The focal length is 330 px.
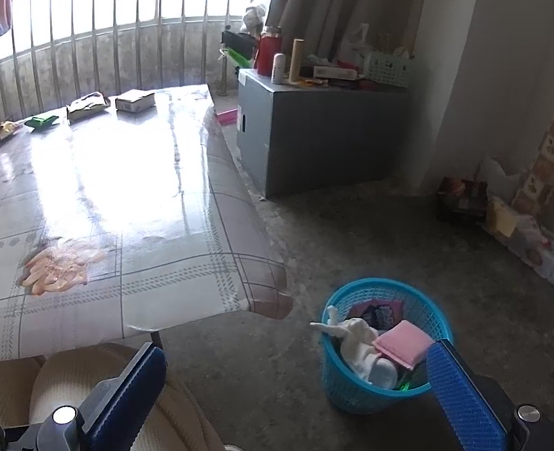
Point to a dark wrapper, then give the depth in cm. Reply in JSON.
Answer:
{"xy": [379, 314], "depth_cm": 62.8}

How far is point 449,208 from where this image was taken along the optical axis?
1.121 m

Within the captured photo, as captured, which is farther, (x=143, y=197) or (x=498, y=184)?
(x=498, y=184)

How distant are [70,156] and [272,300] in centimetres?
39.1

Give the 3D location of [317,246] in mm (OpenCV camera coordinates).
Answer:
(127, 66, 1004)

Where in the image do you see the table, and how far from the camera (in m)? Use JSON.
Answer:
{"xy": [163, 248], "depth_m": 0.277}

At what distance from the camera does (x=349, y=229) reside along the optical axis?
1085mm

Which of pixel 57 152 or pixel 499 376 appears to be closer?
pixel 57 152

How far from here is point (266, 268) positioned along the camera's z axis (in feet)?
0.942

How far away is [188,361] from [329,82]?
985mm

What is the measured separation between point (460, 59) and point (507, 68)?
31.3cm

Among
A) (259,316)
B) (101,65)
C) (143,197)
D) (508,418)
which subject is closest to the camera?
(508,418)

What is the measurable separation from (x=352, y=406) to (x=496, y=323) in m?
0.586

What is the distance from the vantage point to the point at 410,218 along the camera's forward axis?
117.1 centimetres

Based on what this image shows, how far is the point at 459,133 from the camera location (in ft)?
3.867

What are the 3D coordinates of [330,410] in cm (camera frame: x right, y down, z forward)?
(11.1, 39.2, 60.5)

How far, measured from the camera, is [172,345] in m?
0.702

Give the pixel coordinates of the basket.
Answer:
[345, 391]

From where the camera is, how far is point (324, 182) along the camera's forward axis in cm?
124.8

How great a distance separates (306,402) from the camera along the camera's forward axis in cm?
61.9
